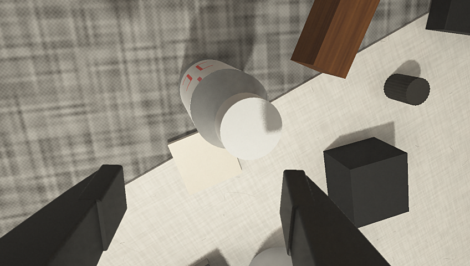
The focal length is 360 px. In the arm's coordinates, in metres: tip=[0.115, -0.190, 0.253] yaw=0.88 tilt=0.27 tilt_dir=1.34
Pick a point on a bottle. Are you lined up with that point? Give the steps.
Bottle: pixel (230, 108)
Spot straight below the gripper: (170, 102)
Offset right in the image ≈ 0.017 m
Offset up in the image ≈ 0.022 m
Image right, in the arm's axes = (cos(yaw), sin(yaw)) = (cos(0.88), sin(0.88)) = (0.637, 0.771)
Image up, in the arm's axes = (-sin(yaw), cos(yaw)) = (-0.771, 0.637)
Move = offset right * image right + offset up * image up = 0.017 * (0.637, 0.771) + 0.022 * (-0.771, 0.637) = (-0.006, 0.027) m
New position = tip + move = (0.115, -0.190) + (-0.006, 0.027) = (0.109, -0.163) m
Length of the move = sqrt((-0.006)^2 + 0.027^2) = 0.028 m
Lined up (within 0.02 m)? 0.028 >= 0.02, so no
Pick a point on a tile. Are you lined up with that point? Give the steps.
Tile: pixel (202, 162)
Spot straight below the gripper: (170, 102)
Offset right in the image ≈ 0.024 m
Offset up in the image ≈ -0.049 m
Image right, in the arm's axes = (cos(yaw), sin(yaw)) = (cos(0.88), sin(0.88)) = (0.637, 0.771)
Image up, in the arm's axes = (-sin(yaw), cos(yaw)) = (-0.771, 0.637)
Move = offset right * image right + offset up * image up = 0.024 * (0.637, 0.771) + (-0.049) * (-0.771, 0.637) = (0.053, -0.013) m
New position = tip + move = (0.115, -0.190) + (0.053, -0.013) = (0.168, -0.203) m
Length of the move = sqrt(0.053^2 + (-0.013)^2) = 0.055 m
Lined up (within 0.02 m)? 0.055 >= 0.02, so no
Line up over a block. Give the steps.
Block: pixel (333, 35)
Spot straight below the gripper: (170, 102)
Offset right in the image ≈ 0.111 m
Offset up in the image ≈ 0.054 m
Image right, in the arm's axes = (cos(yaw), sin(yaw)) = (cos(0.88), sin(0.88)) = (0.637, 0.771)
Image up, in the arm's axes = (-sin(yaw), cos(yaw)) = (-0.771, 0.637)
Move = offset right * image right + offset up * image up = 0.111 * (0.637, 0.771) + 0.054 * (-0.771, 0.637) = (0.029, 0.120) m
New position = tip + move = (0.115, -0.190) + (0.029, 0.120) = (0.144, -0.070) m
Length of the move = sqrt(0.029^2 + 0.120^2) = 0.123 m
Lined up before moving (within 0.02 m)? 0.123 >= 0.02, so no
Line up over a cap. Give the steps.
Cap: pixel (407, 88)
Spot straight below the gripper: (170, 102)
Offset right in the image ≈ 0.186 m
Offset up in the image ≈ 0.014 m
Image right, in the arm's axes = (cos(yaw), sin(yaw)) = (cos(0.88), sin(0.88)) = (0.637, 0.771)
Image up, in the arm's axes = (-sin(yaw), cos(yaw)) = (-0.771, 0.637)
Move = offset right * image right + offset up * image up = 0.186 * (0.637, 0.771) + 0.014 * (-0.771, 0.637) = (0.108, 0.152) m
New position = tip + move = (0.115, -0.190) + (0.108, 0.152) = (0.223, -0.038) m
Length of the move = sqrt(0.108^2 + 0.152^2) = 0.186 m
Lined up before moving (within 0.02 m)? 0.186 >= 0.02, so no
